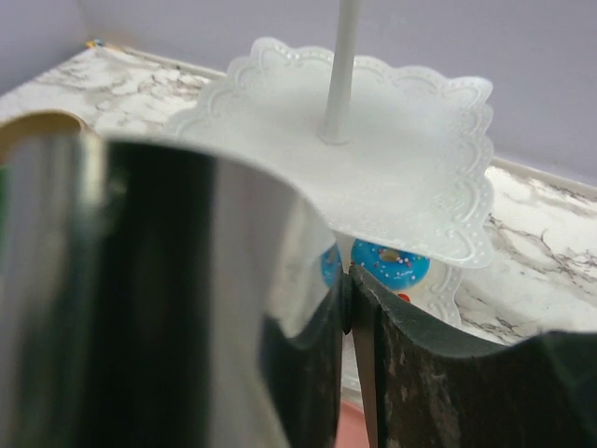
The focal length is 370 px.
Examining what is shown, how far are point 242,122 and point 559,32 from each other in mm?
319

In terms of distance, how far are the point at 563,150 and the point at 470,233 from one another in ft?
1.07

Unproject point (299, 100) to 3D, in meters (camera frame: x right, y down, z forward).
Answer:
(-0.001, -0.094, 0.271)

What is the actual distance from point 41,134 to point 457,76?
17.13 inches

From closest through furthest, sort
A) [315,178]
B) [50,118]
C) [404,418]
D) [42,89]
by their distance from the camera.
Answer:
[404,418] → [315,178] → [50,118] → [42,89]

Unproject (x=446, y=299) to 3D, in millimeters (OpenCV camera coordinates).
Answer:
(126, 63, 318)

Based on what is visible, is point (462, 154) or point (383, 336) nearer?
point (383, 336)

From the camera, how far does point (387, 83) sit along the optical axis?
0.931ft

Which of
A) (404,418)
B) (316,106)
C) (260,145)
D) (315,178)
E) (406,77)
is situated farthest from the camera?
(406,77)

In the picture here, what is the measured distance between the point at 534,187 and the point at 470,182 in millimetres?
260

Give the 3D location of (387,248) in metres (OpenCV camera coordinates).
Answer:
(0.074, 0.019, 0.314)

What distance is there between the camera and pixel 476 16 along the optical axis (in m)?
0.36

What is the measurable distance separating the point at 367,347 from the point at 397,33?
405mm

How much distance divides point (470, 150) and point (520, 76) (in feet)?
0.75

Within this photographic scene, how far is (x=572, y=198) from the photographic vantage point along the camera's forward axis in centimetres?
39.6

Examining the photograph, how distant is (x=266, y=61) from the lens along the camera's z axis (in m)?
0.30

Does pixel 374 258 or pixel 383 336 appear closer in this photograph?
pixel 383 336

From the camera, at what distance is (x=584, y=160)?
16.03 inches

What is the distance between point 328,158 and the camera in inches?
9.06

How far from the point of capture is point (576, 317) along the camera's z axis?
1.012 feet

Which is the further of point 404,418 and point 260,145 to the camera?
point 260,145

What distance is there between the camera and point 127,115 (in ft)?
1.58

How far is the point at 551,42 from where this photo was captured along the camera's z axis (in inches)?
13.78
